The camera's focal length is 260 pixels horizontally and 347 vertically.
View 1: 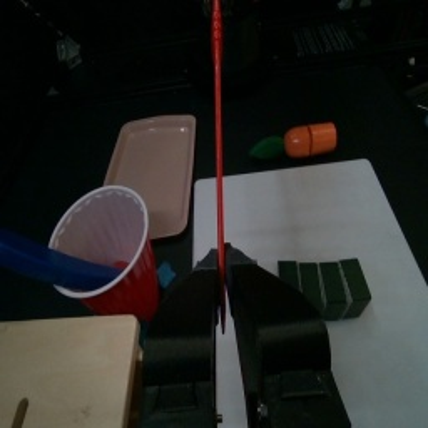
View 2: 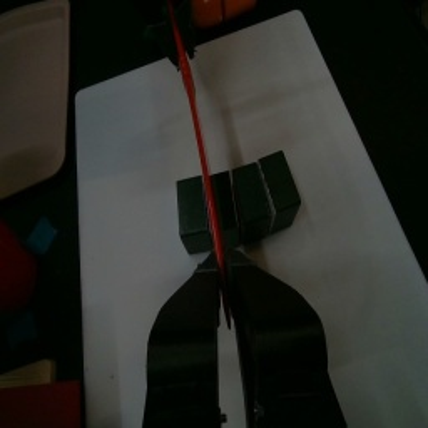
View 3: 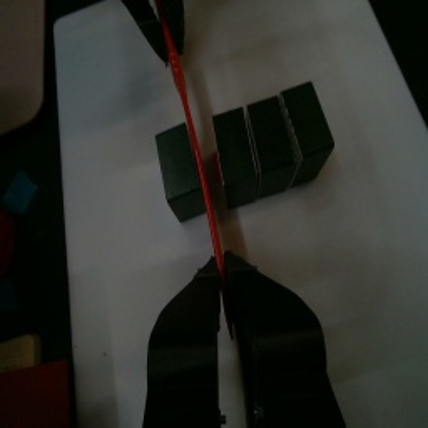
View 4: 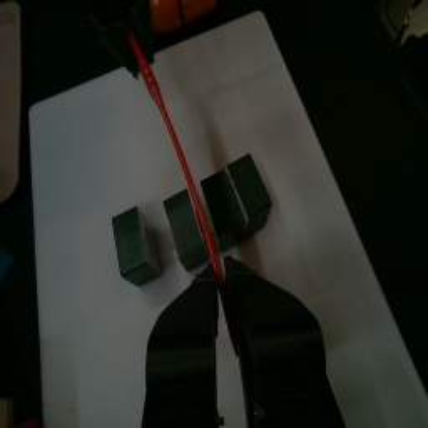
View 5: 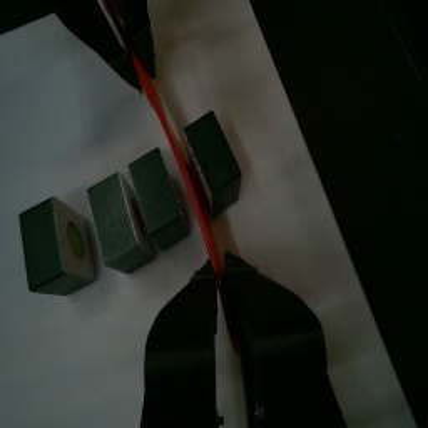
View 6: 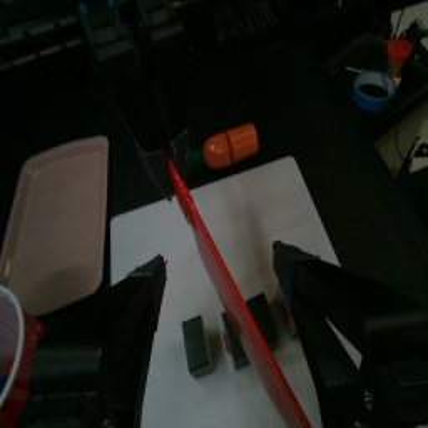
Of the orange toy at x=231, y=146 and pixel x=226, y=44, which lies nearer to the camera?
the orange toy at x=231, y=146
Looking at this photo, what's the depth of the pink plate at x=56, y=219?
about 33.8 centimeters
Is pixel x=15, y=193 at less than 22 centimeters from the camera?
no
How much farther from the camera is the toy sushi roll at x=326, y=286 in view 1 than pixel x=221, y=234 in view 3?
8.3 centimeters
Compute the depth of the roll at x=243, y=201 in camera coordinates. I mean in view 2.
about 16.9 centimeters
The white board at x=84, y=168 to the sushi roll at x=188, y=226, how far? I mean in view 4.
about 11.8 centimeters
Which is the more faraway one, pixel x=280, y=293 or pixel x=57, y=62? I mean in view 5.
pixel x=57, y=62
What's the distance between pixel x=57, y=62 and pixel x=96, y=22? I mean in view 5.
about 8.6 centimeters
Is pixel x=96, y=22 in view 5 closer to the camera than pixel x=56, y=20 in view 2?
yes
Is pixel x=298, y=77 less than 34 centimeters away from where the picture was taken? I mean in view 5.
yes
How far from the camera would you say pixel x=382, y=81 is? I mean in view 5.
about 16.8 centimeters
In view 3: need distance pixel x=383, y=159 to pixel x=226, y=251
about 10.1 centimeters
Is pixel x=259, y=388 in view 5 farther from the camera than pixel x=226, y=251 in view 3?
no
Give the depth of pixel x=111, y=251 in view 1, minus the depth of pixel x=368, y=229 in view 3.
13.7 centimeters
